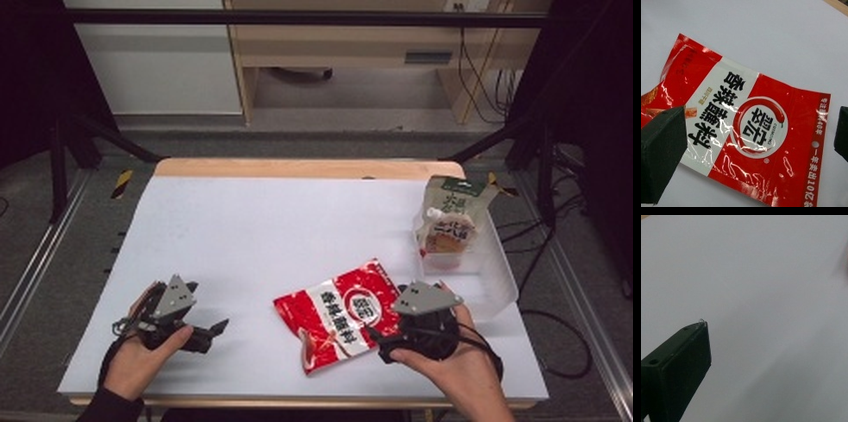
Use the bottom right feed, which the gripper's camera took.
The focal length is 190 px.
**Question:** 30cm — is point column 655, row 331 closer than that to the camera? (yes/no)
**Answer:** Yes

